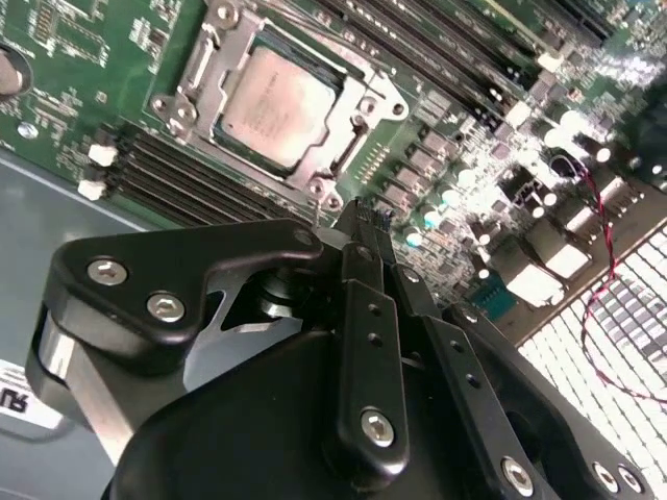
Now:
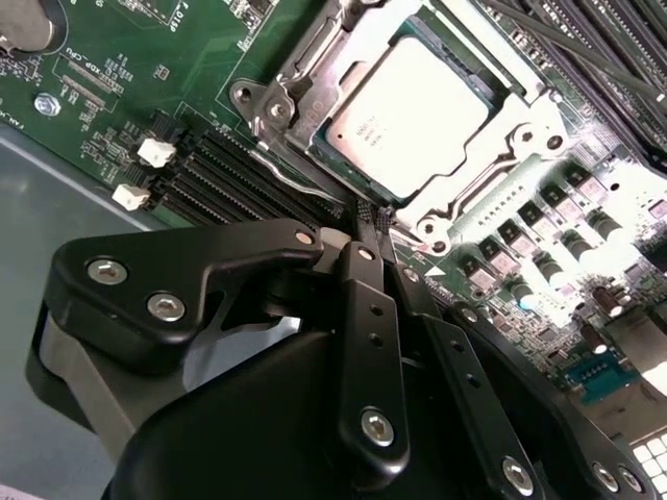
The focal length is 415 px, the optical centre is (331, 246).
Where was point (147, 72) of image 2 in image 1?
[91, 98]
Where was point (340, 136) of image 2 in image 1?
[231, 126]
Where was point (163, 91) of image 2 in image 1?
[104, 110]
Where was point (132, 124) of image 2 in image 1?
[88, 136]
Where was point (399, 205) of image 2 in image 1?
[289, 173]
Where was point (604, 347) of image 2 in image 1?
[487, 271]
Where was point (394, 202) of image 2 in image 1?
[285, 171]
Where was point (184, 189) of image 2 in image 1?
[133, 180]
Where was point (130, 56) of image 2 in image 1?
[78, 88]
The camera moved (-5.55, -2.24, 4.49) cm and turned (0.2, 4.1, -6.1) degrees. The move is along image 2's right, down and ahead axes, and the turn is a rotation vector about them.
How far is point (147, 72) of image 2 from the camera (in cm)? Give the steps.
Same point in image 1: (91, 98)
Lens distortion: small
Corrected for the turn = (91, 98) rotated by (-0.2, -4.1, 6.1) degrees = (68, 66)
Parallax in x = 68 - 147 = -79 px
Pixels from centre = 68 - 331 = -263 px
Depth = (focal length · move right - pixels from centre · move ahead) / parallax = (415 · (-5.55) - (-263) · 4.49) / (-79) = (-2303.25 - (-1180.87)) / (-79) = -1122.38 / (-79) = 14.2 cm
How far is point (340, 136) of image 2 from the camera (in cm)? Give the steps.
Same point in image 1: (231, 126)
Lens distortion: small
Corrected for the turn = (231, 126) rotated by (-0.2, -4.1, 6.1) degrees = (213, 114)
Parallax in x = 213 - 340 = -127 px
Pixels from centre = 213 - 331 = -118 px
Depth = (focal length · move right - pixels from centre · move ahead) / parallax = (415 · (-5.55) - (-118) · 4.49) / (-127) = (-2303.25 - (-529.82)) / (-127) = -1773.43 / (-127) = 14.0 cm
